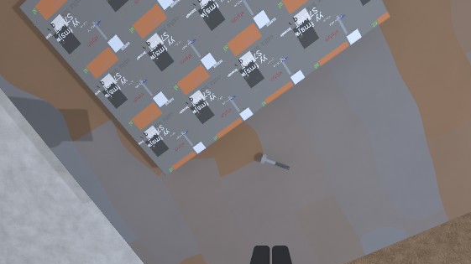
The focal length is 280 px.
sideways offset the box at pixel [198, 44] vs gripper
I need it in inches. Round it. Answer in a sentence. Taken left-right from the claw, the box at pixel [198, 44] is located 2 in left.
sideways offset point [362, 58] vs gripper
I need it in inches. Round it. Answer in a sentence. Taken left-right from the claw, point [362, 58] is located 3 in right.
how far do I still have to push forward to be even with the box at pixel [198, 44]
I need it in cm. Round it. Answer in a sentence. Only counting the approach direction, the box at pixel [198, 44] is forward of the fingertip plane by 16 cm.
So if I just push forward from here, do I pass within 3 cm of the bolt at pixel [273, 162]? yes
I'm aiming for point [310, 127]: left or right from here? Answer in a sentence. The lateral correction needed for point [310, 127] is to the right.
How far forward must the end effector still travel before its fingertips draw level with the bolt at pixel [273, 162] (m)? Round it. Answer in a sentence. Projected onto the approach axis, the distance from the fingertips to the bolt at pixel [273, 162] comes to 0.18 m.
